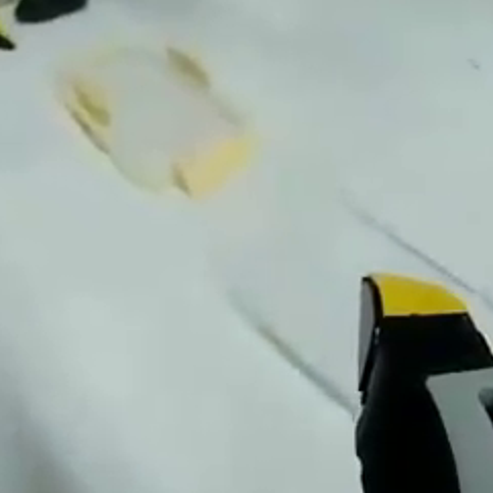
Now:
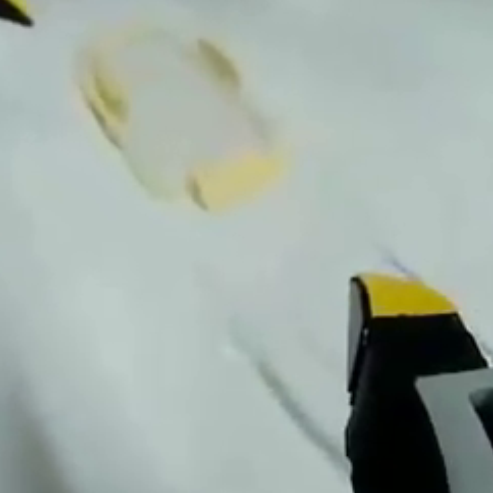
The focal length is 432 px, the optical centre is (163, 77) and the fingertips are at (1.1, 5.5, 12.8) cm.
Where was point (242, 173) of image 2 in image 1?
[221, 163]
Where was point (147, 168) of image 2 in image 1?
[133, 166]
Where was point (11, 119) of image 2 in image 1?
out of view
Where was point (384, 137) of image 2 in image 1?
[351, 119]
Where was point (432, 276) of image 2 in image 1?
[416, 236]
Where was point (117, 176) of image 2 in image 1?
[103, 177]
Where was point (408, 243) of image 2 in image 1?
[385, 209]
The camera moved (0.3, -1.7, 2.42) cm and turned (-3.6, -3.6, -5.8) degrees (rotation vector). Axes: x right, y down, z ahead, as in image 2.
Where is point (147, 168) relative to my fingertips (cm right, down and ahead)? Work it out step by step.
In image 1: (133, 166)
Lens distortion: small
Corrected for the turn = (133, 166) rotated by (3.6, 3.6, 5.8) degrees = (153, 136)
Shift in y = 136 − 168 = -32 px
Pixels from centre = 136 − 77 = 59 px
Depth = (focal length × move down − pixels from centre × move ahead) / shift = (432 × (-1.7) − 59 × 2.42) / (-32) = (-734.4 − 142.78) / (-32) = -877.18 / (-32) = 27.4 cm
Right of the camera = (x − centre x) × depth / focal length = (147 − 163) × 27.4 / 432 = -1.0 cm
Down from the camera = (y − centre y) × depth / focal length = (168 − 77) × 27.4 / 432 = 5.8 cm
From the fingertips = (right, down, depth) − fingertips = (-1.0, 5.8, 27.4) − (1.1, 5.5, 12.8) = (-2.1, 0.3, 14.6) cm
Between the fingers? no
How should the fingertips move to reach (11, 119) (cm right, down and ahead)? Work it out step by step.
In image 1: out of view, so can't triangulate
Depth by eye ≈ 31.3 cm
Right of the camera ≈ -11.6 cm
Down from the camera ≈ 3.1 cm
From the fingertips = (right, down, depth) − fingertips = (-11.6, 3.1, 31.3) − (1.1, 5.5, 12.8) = (-12.7, -2.4, 18.5) cm
Between the fingers? no
